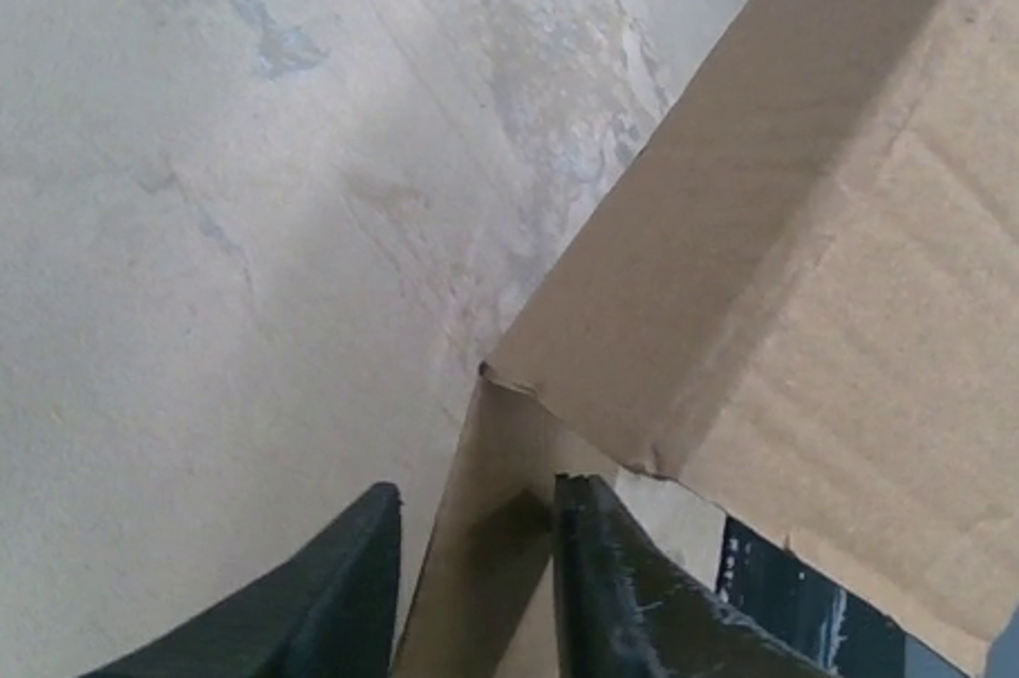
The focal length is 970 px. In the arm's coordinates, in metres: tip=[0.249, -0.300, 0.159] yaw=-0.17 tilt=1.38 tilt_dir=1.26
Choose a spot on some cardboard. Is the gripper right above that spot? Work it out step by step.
Cardboard: at (865, 325)
Where the gripper would land: (483, 495)
Error right in the image ≈ 0.002 m
Error up in the image ≈ -0.001 m
Image right, in the arm's axes = (cos(yaw), sin(yaw)) = (cos(-0.17), sin(-0.17)) = (0.986, -0.169)
Image up, in the arm's axes = (-sin(yaw), cos(yaw)) = (0.169, 0.986)
Move = error right × image right + error up × image up = 0.002 × (0.986, -0.169) + (-0.001) × (0.169, 0.986) = (0.002, -0.001) m
Target = tip + move = (0.249, -0.300) + (0.002, -0.001) = (0.251, -0.301) m
Distance to move = √(0.002² + (-0.001)²) = 0.002 m
Lined up (within 0.02 m)? 0.002 < 0.02, so yes
